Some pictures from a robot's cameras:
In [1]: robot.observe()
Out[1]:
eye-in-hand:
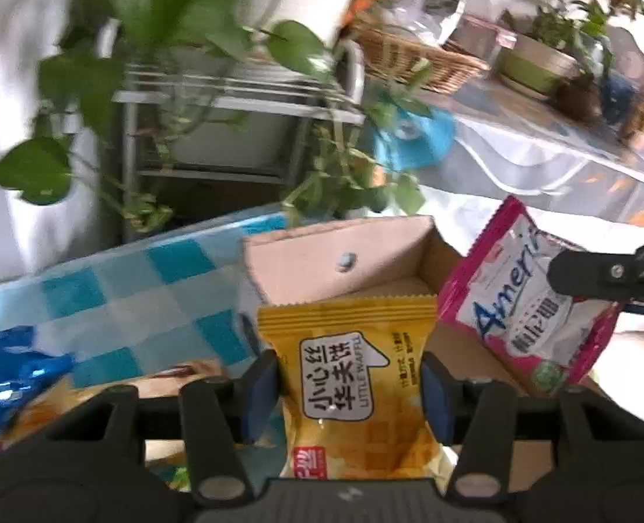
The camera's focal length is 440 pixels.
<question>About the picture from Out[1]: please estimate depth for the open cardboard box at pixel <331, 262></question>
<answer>roughly 35.3 cm</answer>
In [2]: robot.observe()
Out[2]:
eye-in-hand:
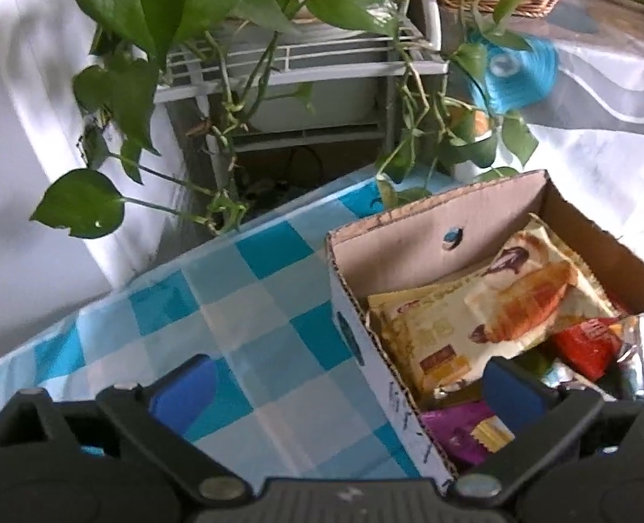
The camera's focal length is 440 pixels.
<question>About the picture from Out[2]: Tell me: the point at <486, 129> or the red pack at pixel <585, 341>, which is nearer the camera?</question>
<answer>the red pack at pixel <585, 341></answer>
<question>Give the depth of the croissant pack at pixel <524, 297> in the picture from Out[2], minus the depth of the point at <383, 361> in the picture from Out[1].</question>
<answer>8.8 cm</answer>
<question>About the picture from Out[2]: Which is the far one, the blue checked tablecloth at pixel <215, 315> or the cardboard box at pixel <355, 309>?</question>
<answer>the blue checked tablecloth</answer>
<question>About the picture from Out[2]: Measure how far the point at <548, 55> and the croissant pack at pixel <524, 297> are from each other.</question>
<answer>roughly 28.5 cm</answer>
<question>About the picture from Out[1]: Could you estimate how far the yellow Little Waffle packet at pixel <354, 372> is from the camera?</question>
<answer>roughly 12.2 cm</answer>
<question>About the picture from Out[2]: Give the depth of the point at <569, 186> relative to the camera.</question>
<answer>roughly 47.6 cm</answer>
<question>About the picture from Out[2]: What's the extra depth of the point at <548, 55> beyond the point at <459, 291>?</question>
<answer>roughly 11.9 cm</answer>
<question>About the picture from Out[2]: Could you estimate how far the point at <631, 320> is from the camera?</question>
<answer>roughly 20.1 cm</answer>
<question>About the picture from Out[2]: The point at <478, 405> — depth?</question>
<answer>roughly 20.1 cm</answer>
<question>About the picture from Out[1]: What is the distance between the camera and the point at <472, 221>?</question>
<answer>roughly 58.1 cm</answer>
